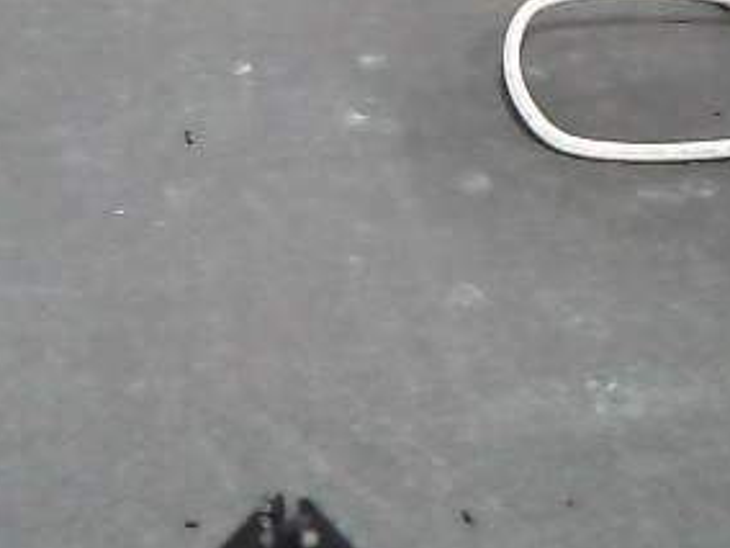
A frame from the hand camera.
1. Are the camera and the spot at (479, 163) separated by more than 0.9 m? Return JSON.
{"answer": false}
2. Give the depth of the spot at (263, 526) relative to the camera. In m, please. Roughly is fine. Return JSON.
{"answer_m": 0.12}
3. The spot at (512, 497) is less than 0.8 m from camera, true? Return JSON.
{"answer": true}
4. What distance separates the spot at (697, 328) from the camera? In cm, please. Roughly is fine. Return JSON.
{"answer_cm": 38}
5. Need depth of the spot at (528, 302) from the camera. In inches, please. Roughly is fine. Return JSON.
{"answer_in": 16}
